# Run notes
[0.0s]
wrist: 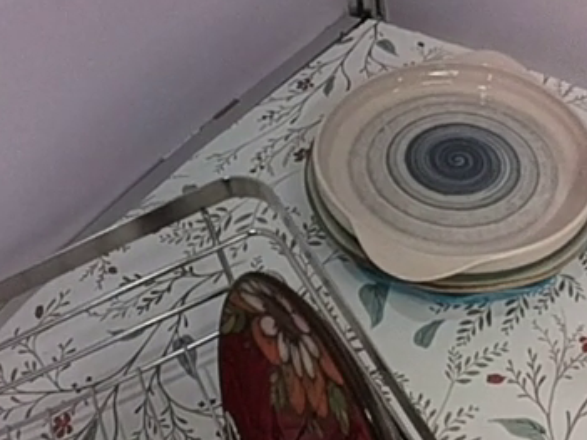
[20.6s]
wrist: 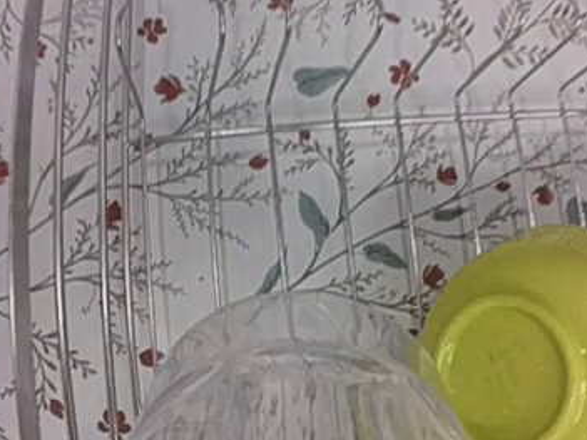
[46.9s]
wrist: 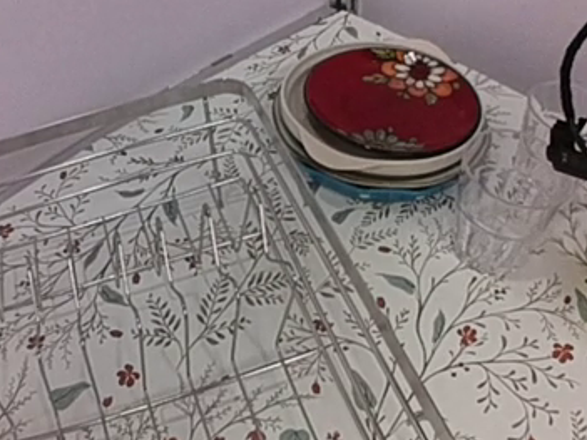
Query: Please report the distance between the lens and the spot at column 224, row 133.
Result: ~545 millimeters
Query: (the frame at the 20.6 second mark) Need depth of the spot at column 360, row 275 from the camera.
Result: ~276 millimeters
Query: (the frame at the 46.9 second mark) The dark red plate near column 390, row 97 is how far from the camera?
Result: ~510 millimeters
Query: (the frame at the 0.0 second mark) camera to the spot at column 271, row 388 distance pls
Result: ~221 millimeters
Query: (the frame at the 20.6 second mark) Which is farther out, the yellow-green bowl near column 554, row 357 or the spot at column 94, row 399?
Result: The spot at column 94, row 399
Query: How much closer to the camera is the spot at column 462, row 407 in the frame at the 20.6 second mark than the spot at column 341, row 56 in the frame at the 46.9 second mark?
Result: 342 millimeters
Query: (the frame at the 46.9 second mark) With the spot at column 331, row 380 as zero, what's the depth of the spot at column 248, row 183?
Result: ~125 millimeters
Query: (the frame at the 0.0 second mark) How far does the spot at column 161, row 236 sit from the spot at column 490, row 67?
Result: ~271 millimeters
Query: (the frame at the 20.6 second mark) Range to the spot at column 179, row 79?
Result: ~297 millimeters
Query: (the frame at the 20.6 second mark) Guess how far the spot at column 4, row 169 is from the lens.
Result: ~285 millimeters
